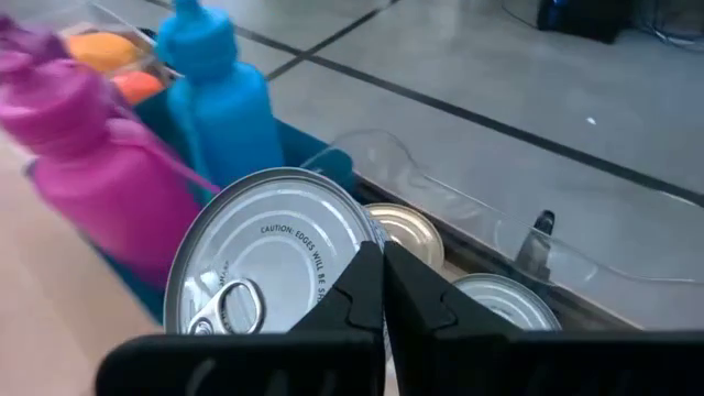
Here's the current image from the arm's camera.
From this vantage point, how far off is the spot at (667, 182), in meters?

About 1.44 m from the camera.

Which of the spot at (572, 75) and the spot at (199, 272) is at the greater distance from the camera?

It would be the spot at (572, 75).

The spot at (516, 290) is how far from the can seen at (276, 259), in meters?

The distance is about 0.19 m.

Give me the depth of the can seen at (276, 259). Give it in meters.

Close to 0.13 m.

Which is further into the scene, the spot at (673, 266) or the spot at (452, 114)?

The spot at (452, 114) sits farther back.

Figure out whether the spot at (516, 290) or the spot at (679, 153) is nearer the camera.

Should be the spot at (516, 290).

